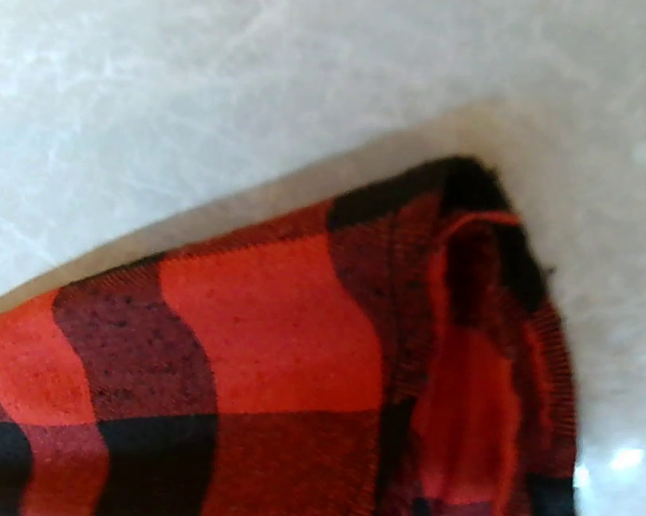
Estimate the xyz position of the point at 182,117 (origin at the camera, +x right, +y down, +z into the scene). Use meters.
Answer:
(-0.029, -0.030, 0.107)

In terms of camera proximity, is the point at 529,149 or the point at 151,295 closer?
the point at 529,149

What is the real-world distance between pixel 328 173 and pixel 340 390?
4.1 centimetres

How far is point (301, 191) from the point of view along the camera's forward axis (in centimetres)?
10.2

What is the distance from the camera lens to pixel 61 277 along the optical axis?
126 mm

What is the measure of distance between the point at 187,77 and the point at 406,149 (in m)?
0.048

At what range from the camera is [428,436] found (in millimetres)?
96

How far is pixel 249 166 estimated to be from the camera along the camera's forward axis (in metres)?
0.104

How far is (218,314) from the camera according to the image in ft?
0.343

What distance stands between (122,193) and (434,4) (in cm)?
7.8

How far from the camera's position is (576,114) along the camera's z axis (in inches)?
3.29

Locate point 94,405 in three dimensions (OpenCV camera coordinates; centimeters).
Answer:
(-5.8, 3.6, 12.4)

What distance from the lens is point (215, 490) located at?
0.354ft

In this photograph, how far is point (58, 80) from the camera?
0.383 feet

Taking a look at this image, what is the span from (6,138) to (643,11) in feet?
0.504

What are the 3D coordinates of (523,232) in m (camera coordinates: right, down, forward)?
(0.036, -0.005, 0.091)

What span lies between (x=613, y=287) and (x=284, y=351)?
64mm

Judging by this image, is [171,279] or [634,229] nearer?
[634,229]

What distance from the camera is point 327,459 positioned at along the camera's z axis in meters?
0.100

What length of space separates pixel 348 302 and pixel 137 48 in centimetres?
7.4
